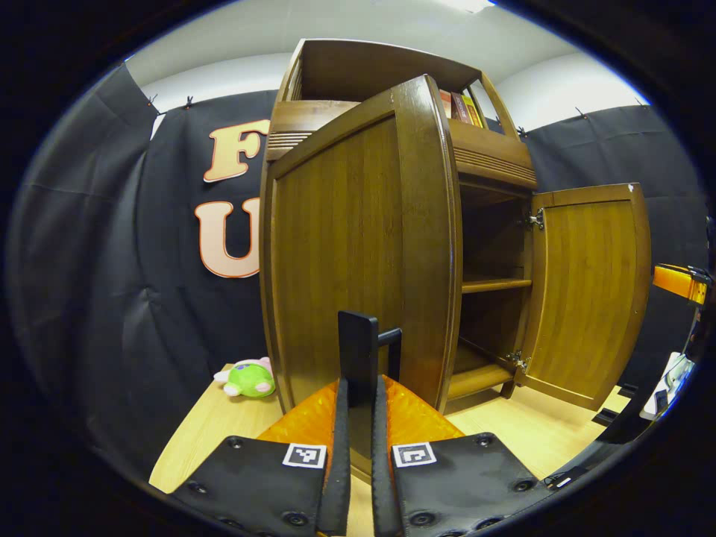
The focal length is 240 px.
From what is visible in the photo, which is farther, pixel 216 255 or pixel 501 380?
pixel 216 255

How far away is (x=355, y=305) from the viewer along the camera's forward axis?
7.46 inches

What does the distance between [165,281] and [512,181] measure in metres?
1.11

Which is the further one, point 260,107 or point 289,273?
point 260,107

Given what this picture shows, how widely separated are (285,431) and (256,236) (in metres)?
0.81

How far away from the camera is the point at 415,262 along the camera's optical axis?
14.1 centimetres

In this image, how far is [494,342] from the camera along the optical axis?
1.867ft

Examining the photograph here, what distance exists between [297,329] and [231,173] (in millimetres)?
780

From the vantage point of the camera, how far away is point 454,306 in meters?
0.12

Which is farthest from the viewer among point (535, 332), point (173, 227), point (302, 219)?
point (173, 227)

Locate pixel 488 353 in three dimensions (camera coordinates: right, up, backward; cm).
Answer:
(38.4, -28.2, -58.2)

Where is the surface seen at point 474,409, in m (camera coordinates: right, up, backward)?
(0.295, -0.401, -0.450)

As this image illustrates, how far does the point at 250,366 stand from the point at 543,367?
0.74 meters

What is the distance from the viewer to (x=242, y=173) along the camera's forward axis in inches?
29.46

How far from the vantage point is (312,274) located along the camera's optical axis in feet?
0.81

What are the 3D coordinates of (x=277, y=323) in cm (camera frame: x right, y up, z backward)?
(-11.9, -9.2, -33.2)

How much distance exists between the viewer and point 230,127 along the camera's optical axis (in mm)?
736

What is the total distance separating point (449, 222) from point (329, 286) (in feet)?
0.45

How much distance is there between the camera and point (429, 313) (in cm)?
13.2

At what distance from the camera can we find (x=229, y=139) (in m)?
0.73

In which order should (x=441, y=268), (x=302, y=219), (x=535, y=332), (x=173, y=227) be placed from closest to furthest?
(x=441, y=268), (x=302, y=219), (x=535, y=332), (x=173, y=227)

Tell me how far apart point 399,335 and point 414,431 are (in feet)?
0.26

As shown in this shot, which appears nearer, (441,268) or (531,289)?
(441,268)
